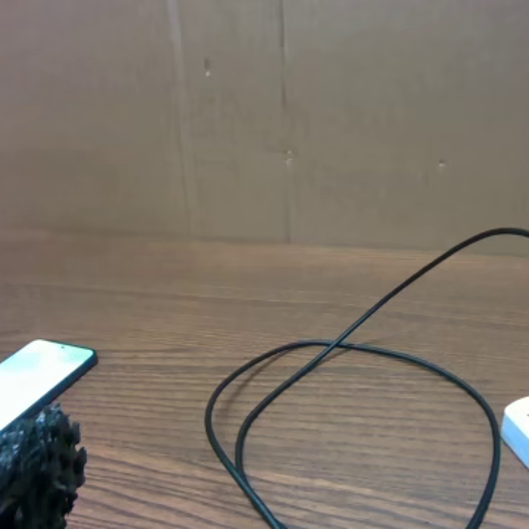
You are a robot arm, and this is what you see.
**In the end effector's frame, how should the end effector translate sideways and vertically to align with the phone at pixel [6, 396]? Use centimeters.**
24.7 centimeters left and 18.0 centimeters down

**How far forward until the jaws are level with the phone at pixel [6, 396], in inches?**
about 8.8 inches

